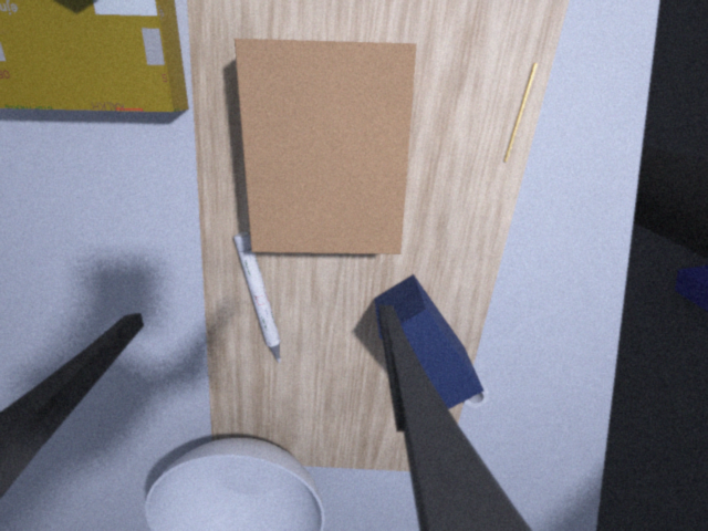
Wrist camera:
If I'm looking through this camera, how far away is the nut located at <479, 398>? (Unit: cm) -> approximately 45.2 centimeters
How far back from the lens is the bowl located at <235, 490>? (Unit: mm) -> approximately 510 millimeters
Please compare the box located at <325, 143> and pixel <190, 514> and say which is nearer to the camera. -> the box located at <325, 143>
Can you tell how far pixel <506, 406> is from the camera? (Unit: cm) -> approximately 46.9 centimeters
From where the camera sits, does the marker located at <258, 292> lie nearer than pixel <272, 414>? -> yes
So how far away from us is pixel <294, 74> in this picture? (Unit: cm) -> approximately 27.5 centimeters
